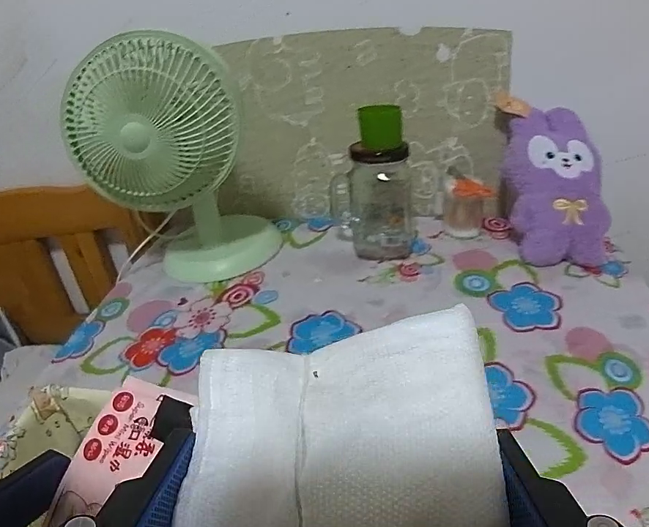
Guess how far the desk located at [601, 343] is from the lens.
15.1 inches
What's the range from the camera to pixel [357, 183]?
20.9 inches
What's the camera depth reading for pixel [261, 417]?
4.1 inches
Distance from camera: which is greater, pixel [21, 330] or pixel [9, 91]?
pixel [21, 330]
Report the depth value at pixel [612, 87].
20.6 inches
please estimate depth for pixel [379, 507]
3.2 inches
